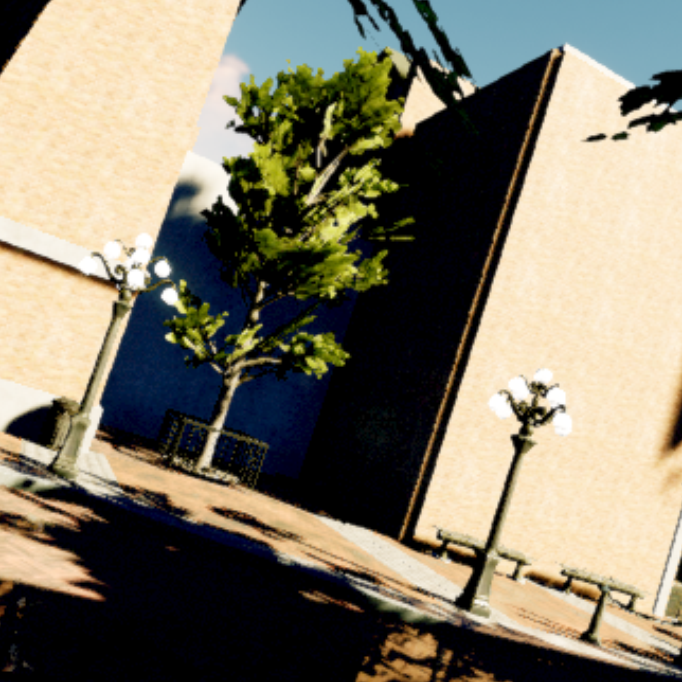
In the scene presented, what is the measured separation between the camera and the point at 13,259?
1131 cm

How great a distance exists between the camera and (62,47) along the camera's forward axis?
11602 millimetres

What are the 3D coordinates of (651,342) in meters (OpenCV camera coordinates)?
(7.47, 0.03, 17.52)

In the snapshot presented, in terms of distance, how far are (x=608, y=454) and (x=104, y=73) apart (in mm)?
14010

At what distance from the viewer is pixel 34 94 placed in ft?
37.5

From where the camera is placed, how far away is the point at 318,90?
621 inches

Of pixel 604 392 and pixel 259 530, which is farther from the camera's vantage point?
pixel 604 392

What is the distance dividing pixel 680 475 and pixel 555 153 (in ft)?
28.5

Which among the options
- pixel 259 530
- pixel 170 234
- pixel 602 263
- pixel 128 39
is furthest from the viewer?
pixel 170 234

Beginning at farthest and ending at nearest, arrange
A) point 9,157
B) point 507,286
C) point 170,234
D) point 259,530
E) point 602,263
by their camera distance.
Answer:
point 170,234 > point 602,263 > point 507,286 > point 9,157 > point 259,530

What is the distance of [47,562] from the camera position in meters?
5.98

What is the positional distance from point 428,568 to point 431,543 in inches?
103

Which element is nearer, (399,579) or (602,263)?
(399,579)

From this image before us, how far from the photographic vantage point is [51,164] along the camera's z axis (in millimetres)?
11553

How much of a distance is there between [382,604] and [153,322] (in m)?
12.2

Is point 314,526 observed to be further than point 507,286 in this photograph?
No

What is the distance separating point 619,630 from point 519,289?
23.7 feet

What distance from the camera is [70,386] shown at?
38.5ft

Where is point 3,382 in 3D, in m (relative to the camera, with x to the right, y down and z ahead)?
(-5.88, 0.71, 11.17)

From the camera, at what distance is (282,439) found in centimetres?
2027

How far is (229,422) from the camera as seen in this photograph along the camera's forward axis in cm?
1957

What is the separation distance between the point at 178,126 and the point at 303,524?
7815mm

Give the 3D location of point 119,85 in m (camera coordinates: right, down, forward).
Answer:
(-4.06, -4.63, 12.03)
